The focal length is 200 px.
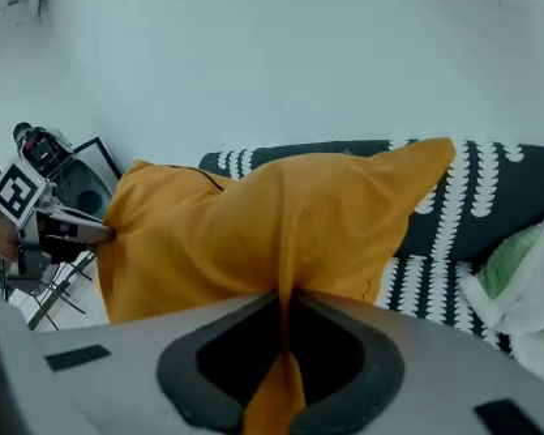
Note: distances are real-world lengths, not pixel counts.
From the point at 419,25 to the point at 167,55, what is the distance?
753mm

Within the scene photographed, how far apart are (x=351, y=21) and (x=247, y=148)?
0.449 metres

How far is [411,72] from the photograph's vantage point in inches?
10.40

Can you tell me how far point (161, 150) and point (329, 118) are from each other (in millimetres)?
837

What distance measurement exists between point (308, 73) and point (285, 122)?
0.144 metres

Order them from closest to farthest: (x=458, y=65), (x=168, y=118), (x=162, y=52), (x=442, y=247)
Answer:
(x=458, y=65)
(x=442, y=247)
(x=162, y=52)
(x=168, y=118)

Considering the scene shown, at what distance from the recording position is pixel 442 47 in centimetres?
19.9

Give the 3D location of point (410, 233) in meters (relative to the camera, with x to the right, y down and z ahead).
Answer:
(0.327, 0.046, 0.409)

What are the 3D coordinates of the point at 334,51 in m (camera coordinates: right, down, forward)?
(0.127, -0.344, 0.312)

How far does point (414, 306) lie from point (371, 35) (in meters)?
0.572

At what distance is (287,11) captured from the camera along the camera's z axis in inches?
11.31

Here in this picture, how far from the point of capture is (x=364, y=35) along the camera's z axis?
26.1 centimetres

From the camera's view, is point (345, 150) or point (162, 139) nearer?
point (345, 150)

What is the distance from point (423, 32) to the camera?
0.655ft

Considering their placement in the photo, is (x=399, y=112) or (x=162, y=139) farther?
(x=162, y=139)

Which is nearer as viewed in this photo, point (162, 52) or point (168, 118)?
point (162, 52)

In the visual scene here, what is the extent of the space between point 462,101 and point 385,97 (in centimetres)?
16.1

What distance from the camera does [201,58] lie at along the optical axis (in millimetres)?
468

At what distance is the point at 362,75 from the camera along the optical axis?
12.59 inches

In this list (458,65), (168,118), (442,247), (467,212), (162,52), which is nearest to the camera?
(458,65)

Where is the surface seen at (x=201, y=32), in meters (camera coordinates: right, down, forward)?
(-0.217, -0.517, 0.405)

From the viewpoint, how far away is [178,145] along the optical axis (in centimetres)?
77.9

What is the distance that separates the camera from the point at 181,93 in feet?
1.954
